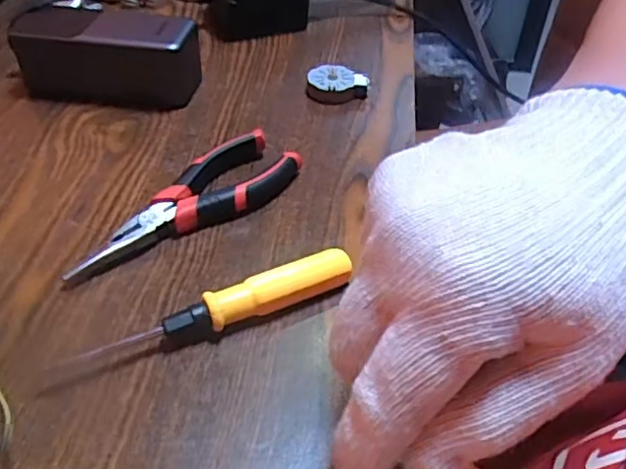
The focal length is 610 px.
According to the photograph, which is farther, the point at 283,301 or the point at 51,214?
the point at 51,214

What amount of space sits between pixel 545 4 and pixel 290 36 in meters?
1.43

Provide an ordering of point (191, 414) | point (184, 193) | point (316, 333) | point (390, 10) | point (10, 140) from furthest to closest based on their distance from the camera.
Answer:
point (390, 10)
point (10, 140)
point (184, 193)
point (316, 333)
point (191, 414)

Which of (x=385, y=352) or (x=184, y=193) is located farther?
(x=184, y=193)

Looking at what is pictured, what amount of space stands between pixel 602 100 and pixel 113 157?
31.0 centimetres

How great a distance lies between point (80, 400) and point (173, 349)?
0.157 feet

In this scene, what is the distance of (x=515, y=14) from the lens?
167.7 centimetres

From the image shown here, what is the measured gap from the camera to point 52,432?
0.27 meters

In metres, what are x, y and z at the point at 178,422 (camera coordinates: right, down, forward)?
(-0.061, 0.085, 0.275)

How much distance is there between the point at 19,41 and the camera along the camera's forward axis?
1.435 feet

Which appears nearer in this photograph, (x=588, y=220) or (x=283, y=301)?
(x=588, y=220)

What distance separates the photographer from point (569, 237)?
0.589 feet

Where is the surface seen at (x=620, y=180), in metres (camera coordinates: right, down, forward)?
(0.098, -0.017, 0.193)

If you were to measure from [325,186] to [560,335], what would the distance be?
0.23 m

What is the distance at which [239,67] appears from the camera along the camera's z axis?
0.51m

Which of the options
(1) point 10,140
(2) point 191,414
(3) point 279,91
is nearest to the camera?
(2) point 191,414

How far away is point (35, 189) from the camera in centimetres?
38.6

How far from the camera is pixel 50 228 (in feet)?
1.19

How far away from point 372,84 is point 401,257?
12.40 inches

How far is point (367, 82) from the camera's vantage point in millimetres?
474

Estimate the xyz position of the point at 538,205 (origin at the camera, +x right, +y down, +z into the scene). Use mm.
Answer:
(69, -9, 184)

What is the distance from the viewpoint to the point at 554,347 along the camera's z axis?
18.5cm

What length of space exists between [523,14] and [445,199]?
173.2 centimetres
